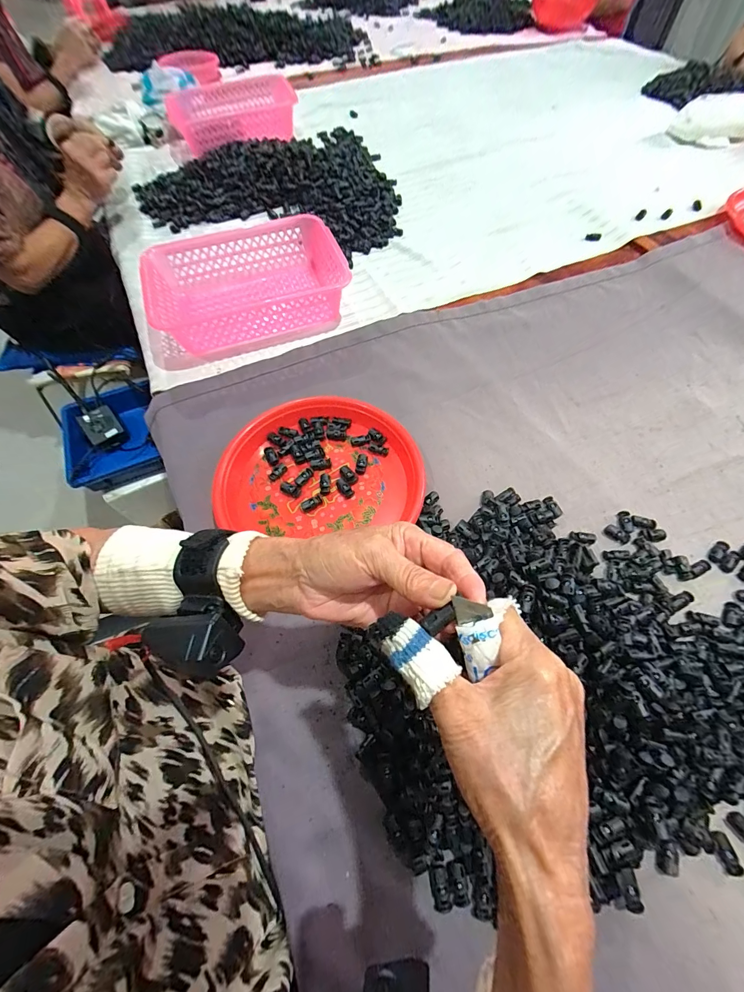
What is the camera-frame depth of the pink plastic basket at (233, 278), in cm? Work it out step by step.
Edges: (145, 311), (349, 266)
True size parallel to the image plane: about 35.3 cm
Size in pixels = sqrt((349 - 145)^2 + (311 - 266)^2) = 209 px
Focal length: about 370 px
Distance = focal length * true size / size in pixels = 370 * 35.3 / 209 = 62.5 cm
